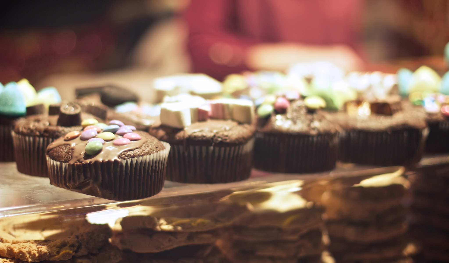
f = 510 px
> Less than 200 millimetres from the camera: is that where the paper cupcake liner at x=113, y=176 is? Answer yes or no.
no
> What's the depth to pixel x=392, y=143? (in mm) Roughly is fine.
394 millimetres
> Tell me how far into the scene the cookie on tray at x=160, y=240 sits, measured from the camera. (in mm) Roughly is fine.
314 millimetres
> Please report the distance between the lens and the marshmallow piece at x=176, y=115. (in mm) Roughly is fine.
339 millimetres
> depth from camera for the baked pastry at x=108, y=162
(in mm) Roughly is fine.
300 millimetres
